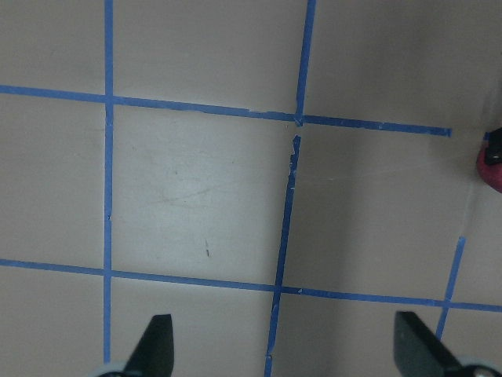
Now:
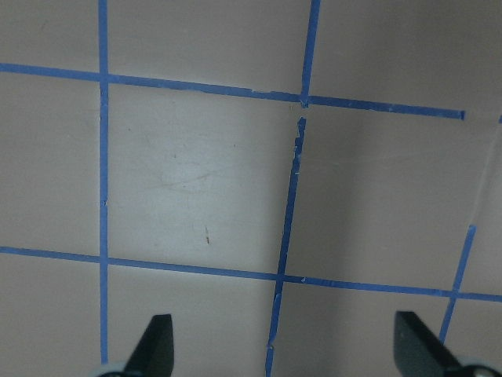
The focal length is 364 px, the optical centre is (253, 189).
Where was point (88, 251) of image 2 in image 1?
[92, 264]
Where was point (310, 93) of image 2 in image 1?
[304, 113]
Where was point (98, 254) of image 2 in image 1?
[102, 266]
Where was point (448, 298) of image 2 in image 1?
[440, 308]
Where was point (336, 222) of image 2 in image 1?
[330, 235]
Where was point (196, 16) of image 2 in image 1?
[196, 41]
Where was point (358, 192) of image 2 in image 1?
[352, 205]
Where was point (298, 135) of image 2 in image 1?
[293, 152]
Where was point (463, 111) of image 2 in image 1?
[449, 129]
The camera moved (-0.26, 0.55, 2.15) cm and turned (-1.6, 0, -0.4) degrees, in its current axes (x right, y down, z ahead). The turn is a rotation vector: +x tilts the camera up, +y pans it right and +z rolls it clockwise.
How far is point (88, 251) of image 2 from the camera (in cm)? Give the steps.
Same point in image 1: (92, 264)
Lens distortion: small
Corrected for the turn = (92, 264) rotated by (1.6, 0, 0.4) degrees = (92, 252)
Shift in x = 92 - 88 = 4 px, too small to triangulate
Estimated depth ≈ 49.2 cm
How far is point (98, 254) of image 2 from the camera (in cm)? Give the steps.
Same point in image 1: (102, 266)
Lens distortion: small
Corrected for the turn = (102, 266) rotated by (1.6, 0, 0.4) degrees = (102, 254)
Shift in x = 102 - 98 = 4 px, too small to triangulate
Estimated depth ≈ 49.3 cm
